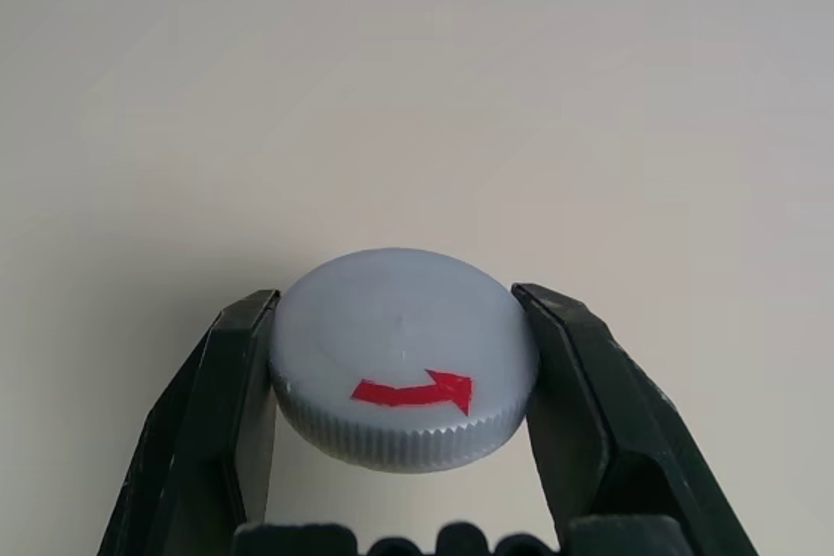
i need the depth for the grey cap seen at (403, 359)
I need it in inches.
Approximately 4.1 in.
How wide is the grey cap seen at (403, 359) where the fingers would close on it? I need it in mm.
Close to 49 mm.
